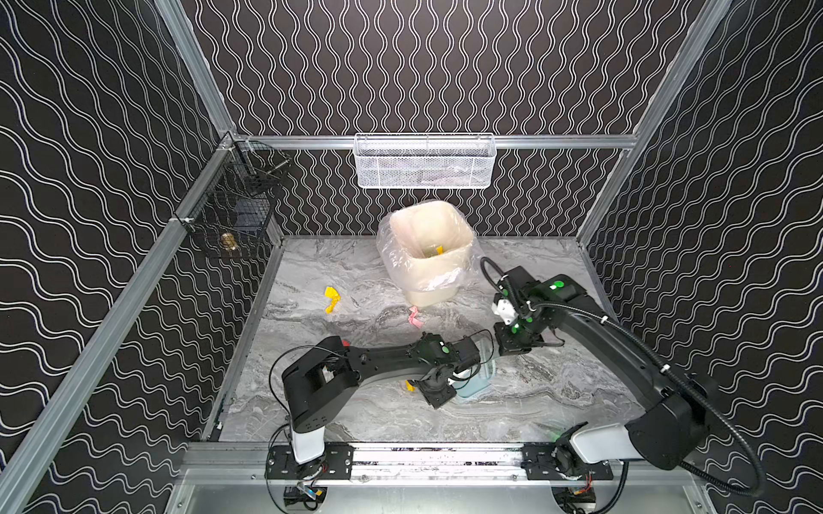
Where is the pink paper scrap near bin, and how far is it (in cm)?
(414, 311), 100.0 cm
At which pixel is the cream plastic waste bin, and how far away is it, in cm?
(433, 239), 104.0 cm
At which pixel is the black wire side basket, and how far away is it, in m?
(230, 216), 0.947 m
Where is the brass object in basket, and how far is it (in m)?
(228, 240), 0.834 m
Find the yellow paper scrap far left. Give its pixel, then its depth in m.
(329, 291), 1.059 m
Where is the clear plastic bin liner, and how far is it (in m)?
(424, 246), 1.059 m
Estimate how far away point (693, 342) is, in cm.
75.9
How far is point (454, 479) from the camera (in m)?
0.75
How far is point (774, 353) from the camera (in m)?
0.58
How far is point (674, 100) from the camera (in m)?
0.83
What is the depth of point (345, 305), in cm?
104.5
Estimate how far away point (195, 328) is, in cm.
80.7
